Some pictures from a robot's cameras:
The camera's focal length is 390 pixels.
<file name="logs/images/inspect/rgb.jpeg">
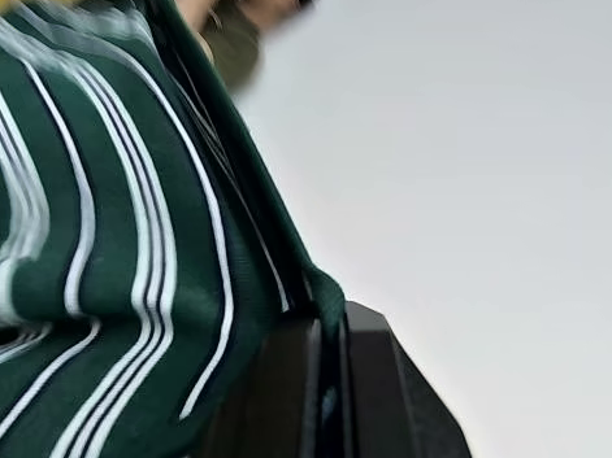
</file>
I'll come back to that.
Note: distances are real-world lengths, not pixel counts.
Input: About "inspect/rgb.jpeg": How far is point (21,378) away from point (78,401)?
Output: 2.3 cm
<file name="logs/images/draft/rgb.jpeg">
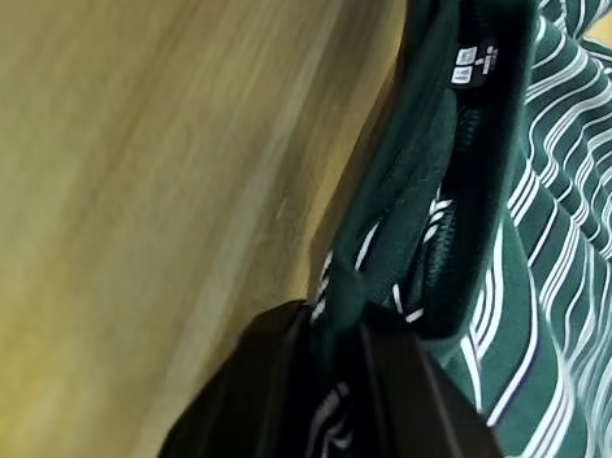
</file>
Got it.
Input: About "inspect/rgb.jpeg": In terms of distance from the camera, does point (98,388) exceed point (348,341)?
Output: Yes
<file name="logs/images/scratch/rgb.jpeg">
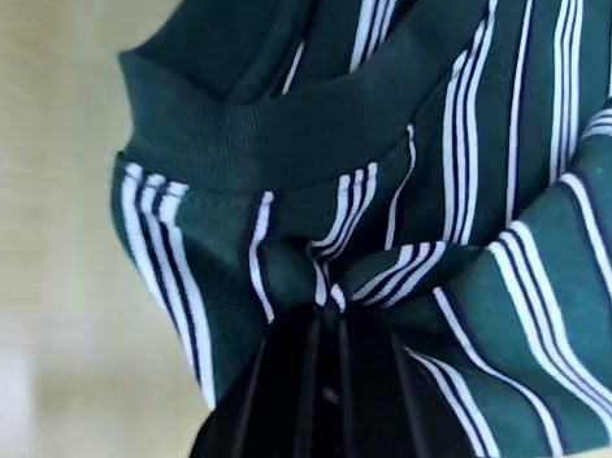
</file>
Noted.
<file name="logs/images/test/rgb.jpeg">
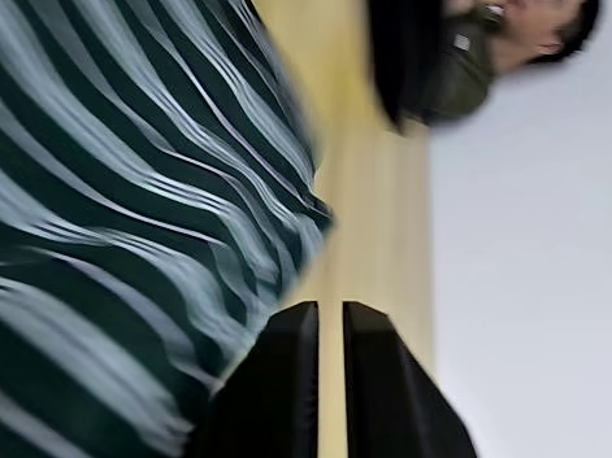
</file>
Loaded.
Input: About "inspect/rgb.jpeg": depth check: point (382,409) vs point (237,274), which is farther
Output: Point (237,274)
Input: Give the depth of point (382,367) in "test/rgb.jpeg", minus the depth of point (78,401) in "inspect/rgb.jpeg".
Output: -5.2 cm
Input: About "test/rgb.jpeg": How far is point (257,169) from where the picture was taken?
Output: 26.3 cm
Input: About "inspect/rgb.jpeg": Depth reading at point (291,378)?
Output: 6.5 cm
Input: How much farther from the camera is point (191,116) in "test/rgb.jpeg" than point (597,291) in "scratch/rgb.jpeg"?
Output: 11.1 cm
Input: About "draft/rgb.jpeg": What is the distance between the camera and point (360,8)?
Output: 13.7 cm
